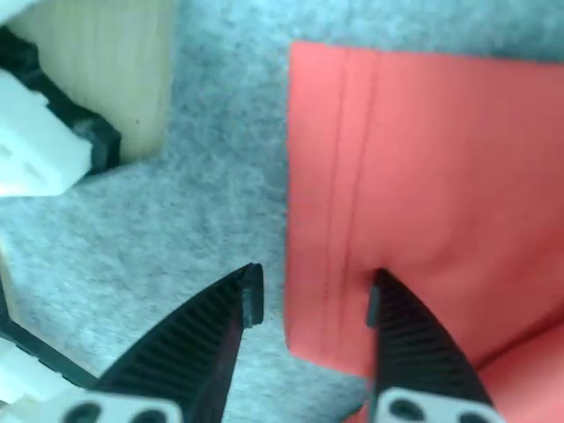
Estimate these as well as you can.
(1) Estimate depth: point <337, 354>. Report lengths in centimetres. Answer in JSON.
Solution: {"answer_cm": 15.9}
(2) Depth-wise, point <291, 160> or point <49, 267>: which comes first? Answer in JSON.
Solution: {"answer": "point <291, 160>"}
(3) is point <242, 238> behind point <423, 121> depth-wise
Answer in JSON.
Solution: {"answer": true}
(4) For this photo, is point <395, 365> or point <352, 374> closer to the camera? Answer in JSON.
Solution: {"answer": "point <395, 365>"}
